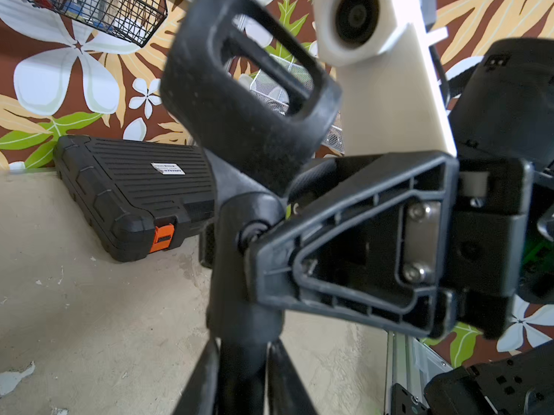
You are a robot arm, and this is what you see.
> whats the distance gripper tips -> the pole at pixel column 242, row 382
Approximately 18mm.
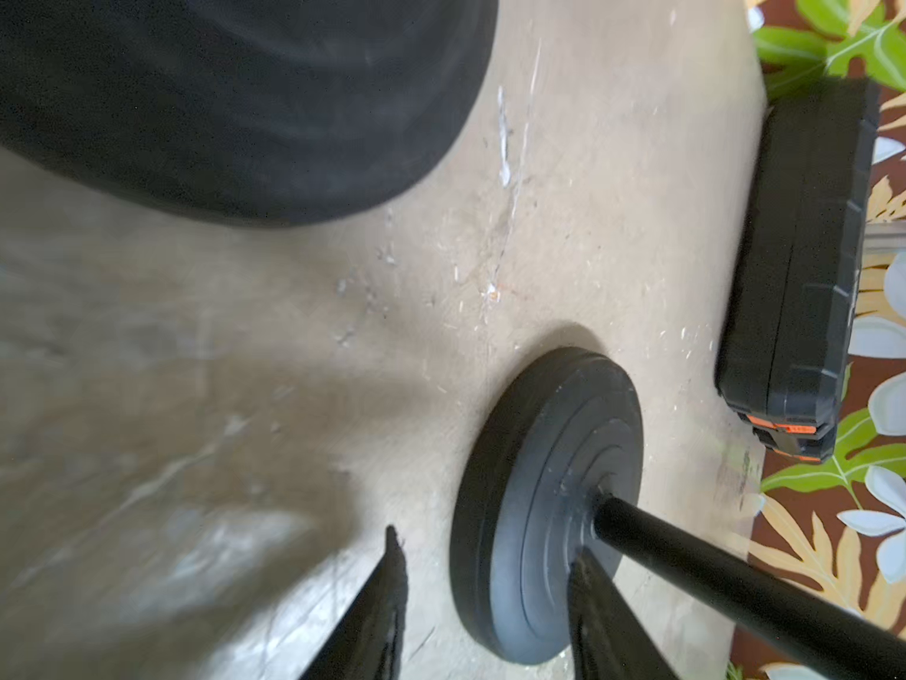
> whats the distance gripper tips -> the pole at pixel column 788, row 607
Approximately 80mm.
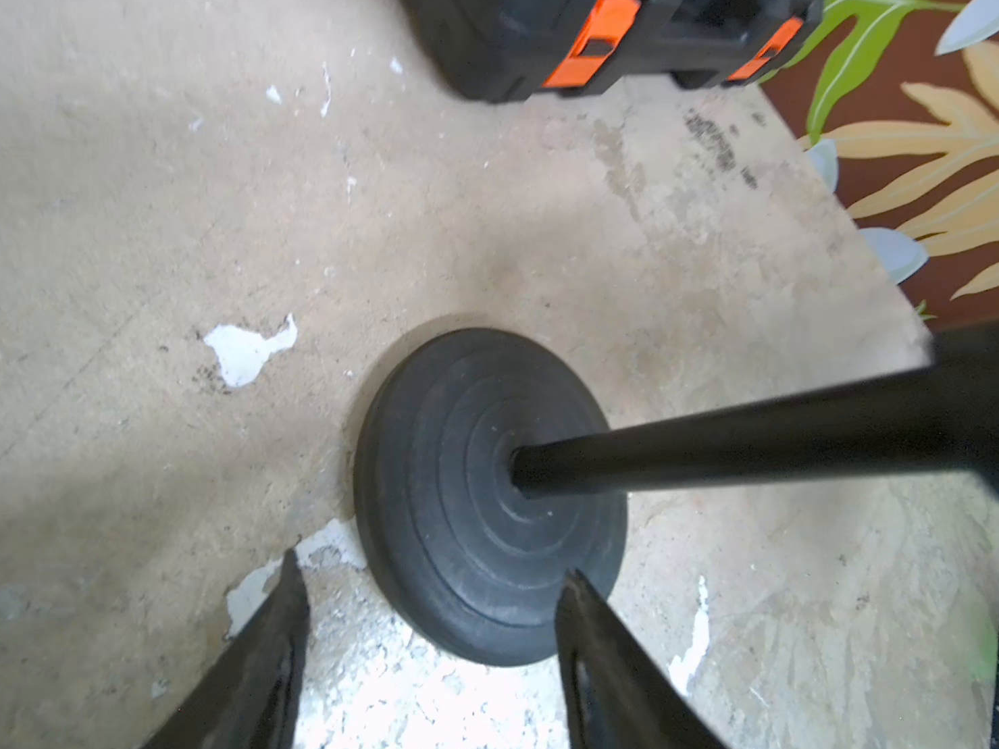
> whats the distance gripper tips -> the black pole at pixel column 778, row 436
Approximately 72mm.
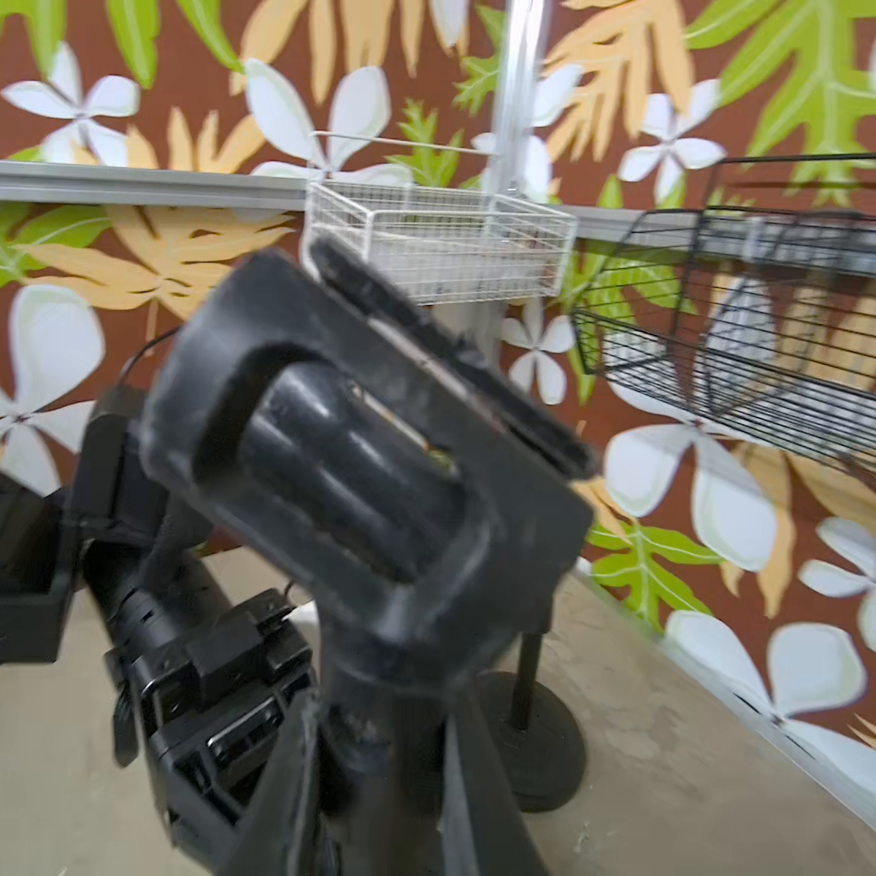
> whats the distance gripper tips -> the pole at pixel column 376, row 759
Approximately 25mm.
